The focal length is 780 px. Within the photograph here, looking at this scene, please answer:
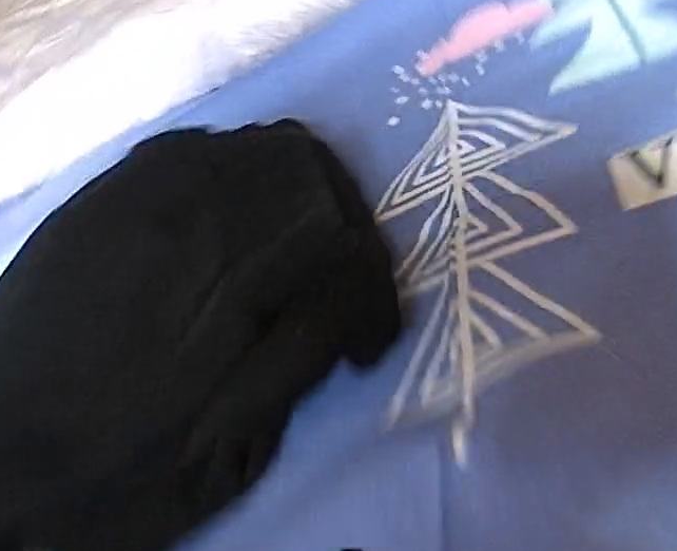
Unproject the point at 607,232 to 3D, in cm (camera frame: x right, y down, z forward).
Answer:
(11.4, -2.0, 31.6)

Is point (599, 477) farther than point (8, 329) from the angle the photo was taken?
No

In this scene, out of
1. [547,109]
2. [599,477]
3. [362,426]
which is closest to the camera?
[599,477]

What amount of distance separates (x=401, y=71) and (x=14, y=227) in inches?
17.75

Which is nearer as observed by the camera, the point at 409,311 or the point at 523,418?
the point at 523,418

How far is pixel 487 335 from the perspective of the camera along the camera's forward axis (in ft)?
1.025

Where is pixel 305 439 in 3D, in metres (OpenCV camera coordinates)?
(-0.013, 0.069, 0.326)

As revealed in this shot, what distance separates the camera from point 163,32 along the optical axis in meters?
0.668

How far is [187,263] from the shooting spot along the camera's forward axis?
38.9cm

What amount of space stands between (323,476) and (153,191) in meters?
0.206

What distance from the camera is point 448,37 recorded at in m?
0.507

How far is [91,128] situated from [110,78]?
0.172 ft

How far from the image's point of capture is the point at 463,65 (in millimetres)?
474

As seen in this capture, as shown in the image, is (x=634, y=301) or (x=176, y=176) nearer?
(x=634, y=301)

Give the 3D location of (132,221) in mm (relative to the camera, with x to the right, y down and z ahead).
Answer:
(-114, -32, 429)

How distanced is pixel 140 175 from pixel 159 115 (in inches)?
9.73

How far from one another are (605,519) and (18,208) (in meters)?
0.709

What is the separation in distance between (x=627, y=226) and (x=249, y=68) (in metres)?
0.411

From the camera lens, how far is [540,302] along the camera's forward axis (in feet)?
1.016

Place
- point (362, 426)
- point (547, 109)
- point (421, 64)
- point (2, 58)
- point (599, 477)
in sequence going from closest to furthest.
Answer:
1. point (599, 477)
2. point (362, 426)
3. point (547, 109)
4. point (421, 64)
5. point (2, 58)

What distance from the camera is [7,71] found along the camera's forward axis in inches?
36.96

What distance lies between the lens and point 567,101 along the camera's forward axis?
0.392 m

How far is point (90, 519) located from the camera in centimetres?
32.8
